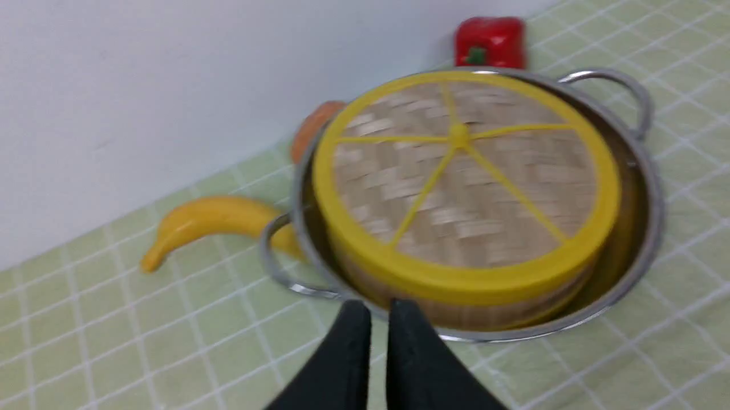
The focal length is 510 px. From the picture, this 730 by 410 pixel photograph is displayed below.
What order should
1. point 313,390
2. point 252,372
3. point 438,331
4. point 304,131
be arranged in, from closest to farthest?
point 313,390, point 438,331, point 252,372, point 304,131

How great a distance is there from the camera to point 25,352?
436 millimetres

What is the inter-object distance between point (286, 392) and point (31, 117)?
1.453 feet

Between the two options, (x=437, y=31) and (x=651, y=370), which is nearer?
(x=651, y=370)

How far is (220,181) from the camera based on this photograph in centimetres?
53.1

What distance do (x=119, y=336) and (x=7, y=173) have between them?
0.561 feet

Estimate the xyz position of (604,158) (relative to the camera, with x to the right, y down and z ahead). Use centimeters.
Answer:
(16.8, -3.8, 36.6)

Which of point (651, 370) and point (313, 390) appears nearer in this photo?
point (313, 390)

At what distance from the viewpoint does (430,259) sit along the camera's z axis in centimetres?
32.2

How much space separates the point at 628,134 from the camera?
0.396 metres

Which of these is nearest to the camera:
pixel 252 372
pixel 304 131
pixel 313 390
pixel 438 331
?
pixel 313 390

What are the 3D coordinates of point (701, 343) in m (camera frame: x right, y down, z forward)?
(0.233, 0.092, 0.361)

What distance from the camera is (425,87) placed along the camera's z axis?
1.352 ft

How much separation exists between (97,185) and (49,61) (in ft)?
0.436

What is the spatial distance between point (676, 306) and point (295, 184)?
299 millimetres

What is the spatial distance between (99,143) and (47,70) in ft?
0.270

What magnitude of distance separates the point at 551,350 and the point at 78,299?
1.314ft

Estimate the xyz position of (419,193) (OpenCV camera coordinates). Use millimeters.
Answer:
(35, -12, 343)

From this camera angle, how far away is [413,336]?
96 millimetres

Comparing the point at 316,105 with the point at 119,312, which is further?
the point at 316,105

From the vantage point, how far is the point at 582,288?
34.1cm

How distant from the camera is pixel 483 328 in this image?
1.099ft

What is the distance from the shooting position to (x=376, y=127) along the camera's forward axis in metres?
0.385
